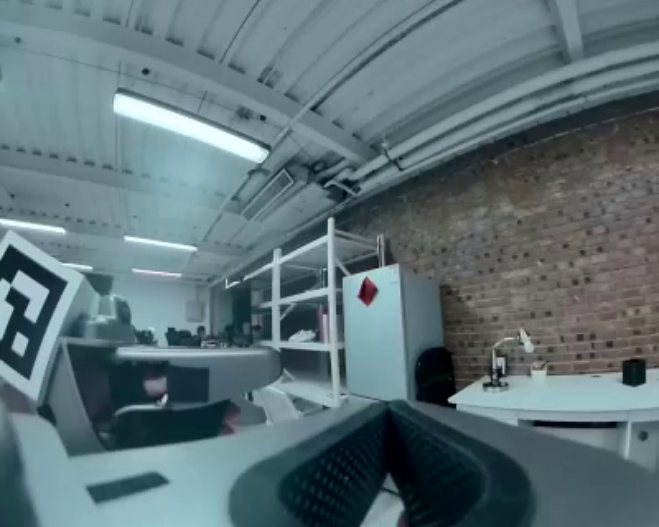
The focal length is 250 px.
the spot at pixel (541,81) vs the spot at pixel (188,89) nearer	the spot at pixel (541,81)
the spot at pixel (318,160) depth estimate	256 cm
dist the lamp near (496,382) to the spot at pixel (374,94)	217 cm
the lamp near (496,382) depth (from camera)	105 cm
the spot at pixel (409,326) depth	137 cm
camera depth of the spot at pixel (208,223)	400 cm
